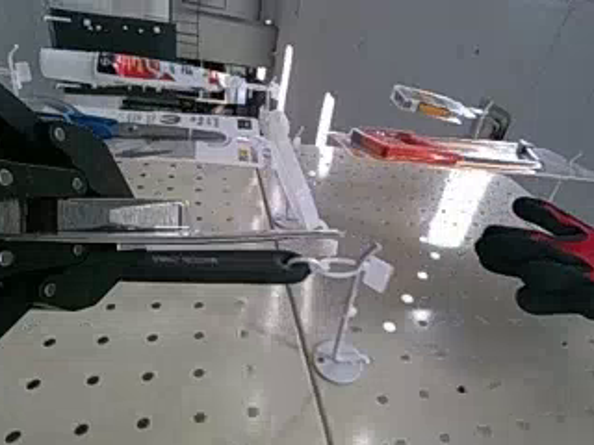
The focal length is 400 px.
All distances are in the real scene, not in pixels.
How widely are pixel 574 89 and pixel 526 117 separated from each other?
24.7cm

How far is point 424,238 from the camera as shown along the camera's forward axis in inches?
16.76

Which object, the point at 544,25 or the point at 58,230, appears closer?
the point at 58,230

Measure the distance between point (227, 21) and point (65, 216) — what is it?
6.92 metres

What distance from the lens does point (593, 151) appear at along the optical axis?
1.47 meters

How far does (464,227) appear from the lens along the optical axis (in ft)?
1.52

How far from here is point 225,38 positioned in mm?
6321

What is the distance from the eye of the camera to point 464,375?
0.27 metres

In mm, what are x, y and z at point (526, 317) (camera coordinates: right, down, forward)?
(198, 83, 338)

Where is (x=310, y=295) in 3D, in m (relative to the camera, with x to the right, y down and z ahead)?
(0.011, 0.059, 0.321)

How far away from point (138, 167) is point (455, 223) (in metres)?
0.37

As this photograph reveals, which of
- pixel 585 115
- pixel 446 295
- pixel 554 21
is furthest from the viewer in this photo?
pixel 554 21

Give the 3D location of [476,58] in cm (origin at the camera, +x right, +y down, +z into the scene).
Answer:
(94.3, -86.8, 208.0)

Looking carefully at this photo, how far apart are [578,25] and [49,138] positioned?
1.96 meters

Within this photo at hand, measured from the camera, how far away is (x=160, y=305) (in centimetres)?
28.5

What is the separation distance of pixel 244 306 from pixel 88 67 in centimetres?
32.5

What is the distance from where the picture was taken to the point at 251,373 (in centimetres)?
24.9

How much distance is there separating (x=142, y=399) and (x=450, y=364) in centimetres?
20.4

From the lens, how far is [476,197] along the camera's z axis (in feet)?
1.78

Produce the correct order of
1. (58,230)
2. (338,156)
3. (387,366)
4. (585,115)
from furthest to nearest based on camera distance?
(585,115)
(338,156)
(387,366)
(58,230)

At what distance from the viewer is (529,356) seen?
0.30m

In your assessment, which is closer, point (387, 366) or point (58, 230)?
point (58, 230)

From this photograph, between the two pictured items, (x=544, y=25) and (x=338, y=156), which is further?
(x=544, y=25)
